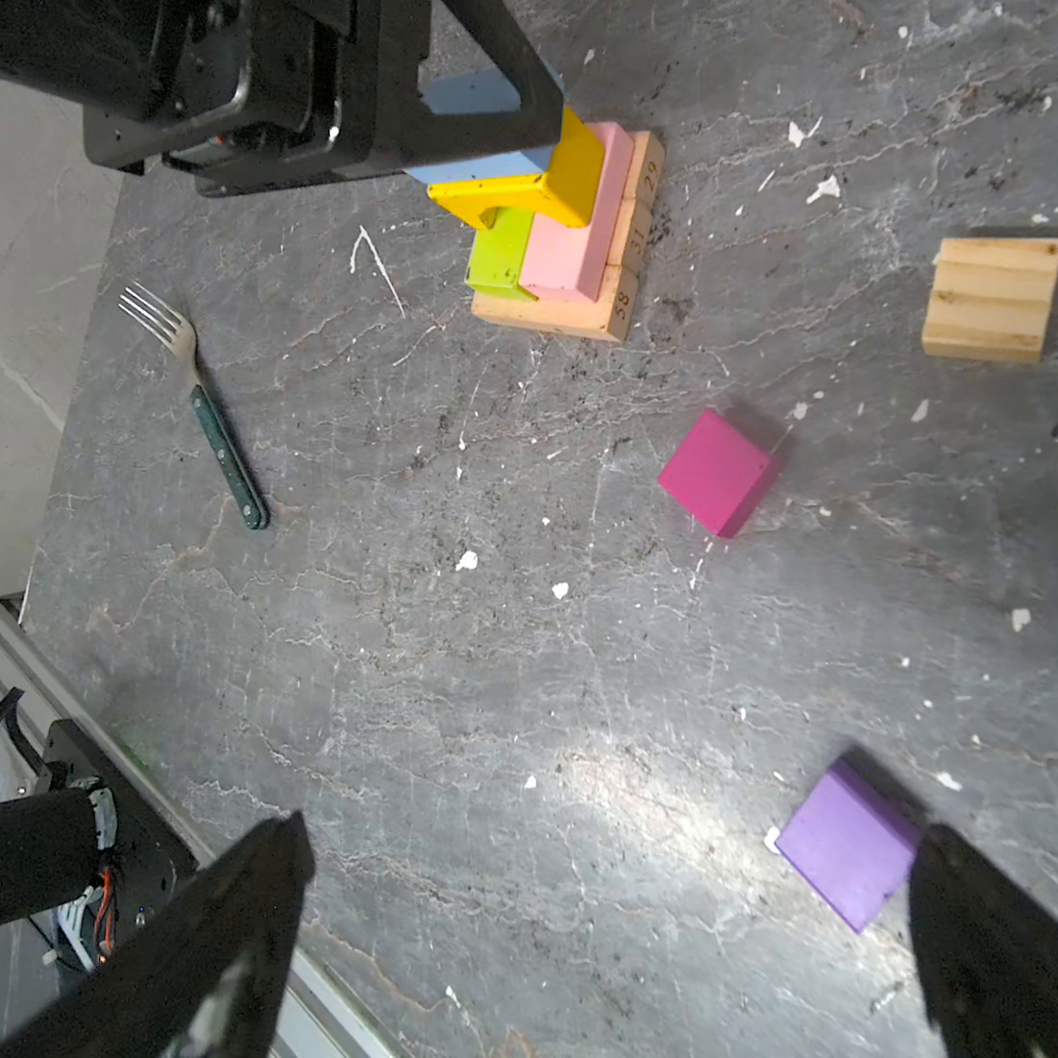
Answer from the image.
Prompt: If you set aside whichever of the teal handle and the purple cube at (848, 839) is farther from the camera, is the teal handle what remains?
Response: no

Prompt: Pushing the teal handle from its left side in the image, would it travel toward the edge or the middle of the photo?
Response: the middle

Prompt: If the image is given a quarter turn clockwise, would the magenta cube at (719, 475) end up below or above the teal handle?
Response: below

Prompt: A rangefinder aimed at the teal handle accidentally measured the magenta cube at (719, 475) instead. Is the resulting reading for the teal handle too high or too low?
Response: too low

